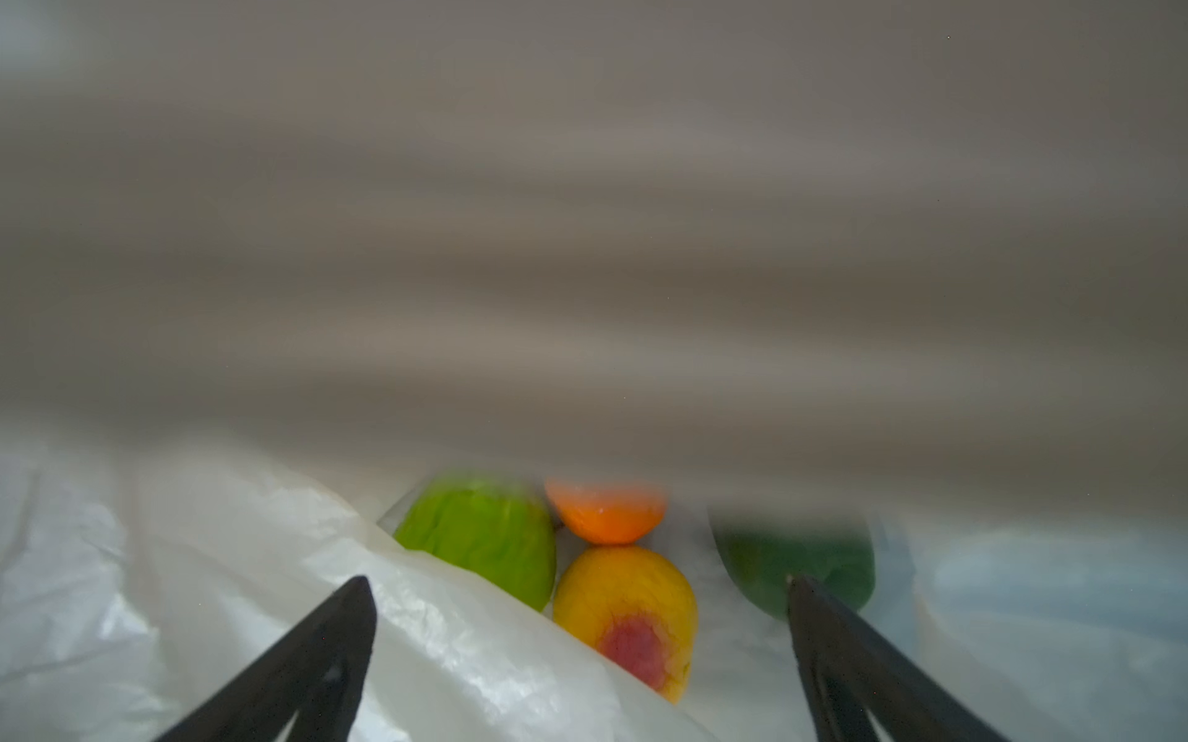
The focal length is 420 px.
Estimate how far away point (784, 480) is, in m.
0.230
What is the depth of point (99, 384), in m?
0.250
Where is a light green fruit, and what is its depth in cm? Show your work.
Position in the image: (481, 540)
Endpoints: (419, 493), (556, 558)
Size in pixels = sqrt((556 - 419)**2 + (558 - 493)**2) = 152 px
Actual size ~ 7.9 cm
Depth = focal length * actual size / size in pixels = 420 * 7.9 / 152 = 21.8 cm
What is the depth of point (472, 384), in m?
0.247
